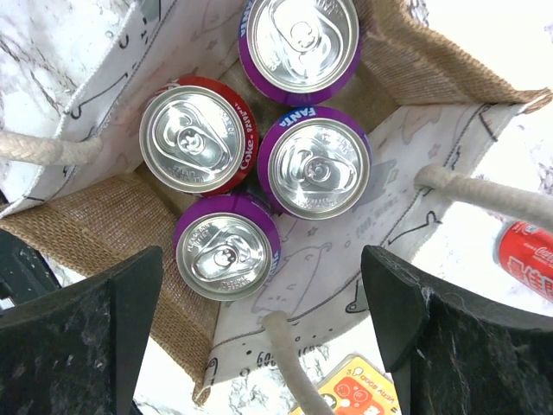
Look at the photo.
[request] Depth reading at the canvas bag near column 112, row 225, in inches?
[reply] 7.4
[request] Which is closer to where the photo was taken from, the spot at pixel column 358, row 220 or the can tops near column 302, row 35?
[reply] can tops near column 302, row 35
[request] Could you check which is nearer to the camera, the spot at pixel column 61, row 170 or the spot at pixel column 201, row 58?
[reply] spot at pixel column 61, row 170
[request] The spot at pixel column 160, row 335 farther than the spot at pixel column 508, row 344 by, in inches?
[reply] 4.3
